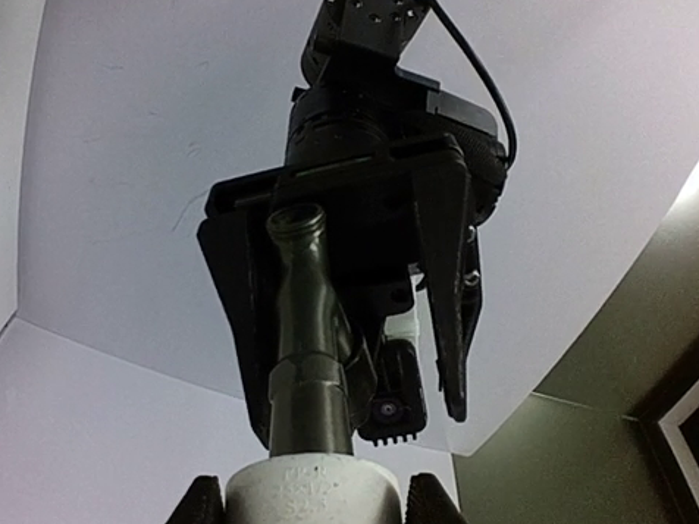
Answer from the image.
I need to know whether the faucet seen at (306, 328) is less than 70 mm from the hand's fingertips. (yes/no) Yes
